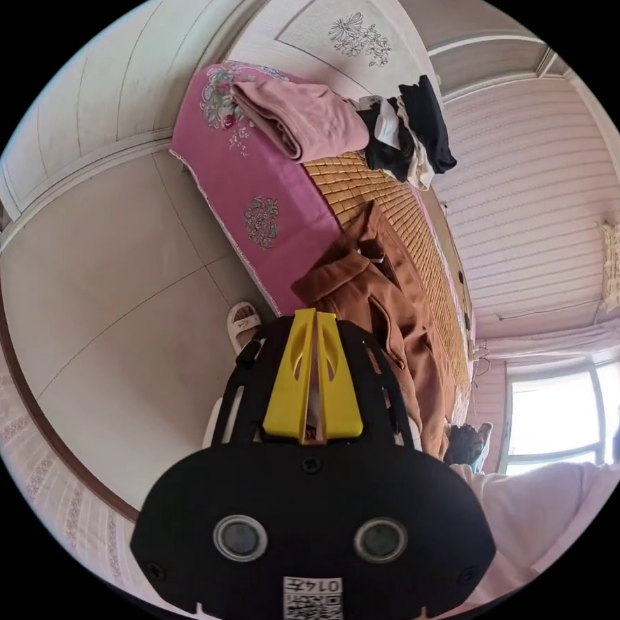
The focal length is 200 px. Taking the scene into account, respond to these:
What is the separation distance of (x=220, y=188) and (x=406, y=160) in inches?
21.52

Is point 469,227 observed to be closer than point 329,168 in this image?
No

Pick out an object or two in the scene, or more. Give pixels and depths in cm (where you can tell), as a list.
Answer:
- brown pants [394, 317]
- bamboo mat [345, 184]: 42.7 cm
- folded pink garment [303, 114]
- slipper [243, 320]: 72.6 cm

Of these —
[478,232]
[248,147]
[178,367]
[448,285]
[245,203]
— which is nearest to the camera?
[248,147]

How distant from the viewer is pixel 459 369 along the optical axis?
1026 millimetres

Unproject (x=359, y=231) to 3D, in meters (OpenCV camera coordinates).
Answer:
(0.104, -0.167, 0.395)

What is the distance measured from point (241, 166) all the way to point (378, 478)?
0.533 meters

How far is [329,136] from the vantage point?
1.139 feet

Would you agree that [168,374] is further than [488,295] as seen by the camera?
No

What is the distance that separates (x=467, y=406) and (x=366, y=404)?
74.95 inches

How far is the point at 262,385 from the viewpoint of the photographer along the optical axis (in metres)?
0.074

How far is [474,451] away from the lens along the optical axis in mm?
618

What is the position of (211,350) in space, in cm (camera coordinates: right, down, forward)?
(-36.1, 14.9, 66.8)

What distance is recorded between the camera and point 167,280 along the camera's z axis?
600 mm

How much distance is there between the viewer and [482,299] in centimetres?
188.8

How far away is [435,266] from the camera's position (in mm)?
877

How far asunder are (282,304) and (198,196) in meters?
0.623

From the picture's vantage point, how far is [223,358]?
69.0 cm
